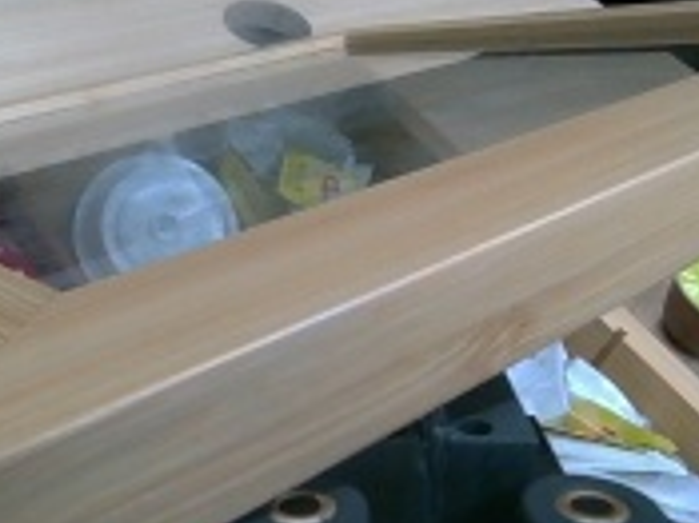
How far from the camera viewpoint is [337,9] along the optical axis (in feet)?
1.689

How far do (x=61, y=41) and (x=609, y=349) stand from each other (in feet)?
0.989

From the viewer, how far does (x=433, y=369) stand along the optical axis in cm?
8.2

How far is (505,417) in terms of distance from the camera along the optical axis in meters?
0.085

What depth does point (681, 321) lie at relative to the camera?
374 millimetres

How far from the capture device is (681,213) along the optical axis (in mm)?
101

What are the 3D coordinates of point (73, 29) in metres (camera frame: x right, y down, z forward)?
(-0.138, -0.116, 0.436)

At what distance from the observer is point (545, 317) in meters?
0.090

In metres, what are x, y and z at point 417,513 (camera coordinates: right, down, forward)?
(0.006, 0.023, 0.080)

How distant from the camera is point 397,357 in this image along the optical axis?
0.257 feet

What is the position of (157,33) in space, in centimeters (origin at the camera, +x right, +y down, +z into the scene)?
(-9.9, -11.7, 45.3)

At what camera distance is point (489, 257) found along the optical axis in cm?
8.3

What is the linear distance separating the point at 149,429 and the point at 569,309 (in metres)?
0.048

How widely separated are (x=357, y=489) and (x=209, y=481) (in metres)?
0.016

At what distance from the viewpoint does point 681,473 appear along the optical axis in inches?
9.42

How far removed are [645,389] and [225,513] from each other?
22.2cm
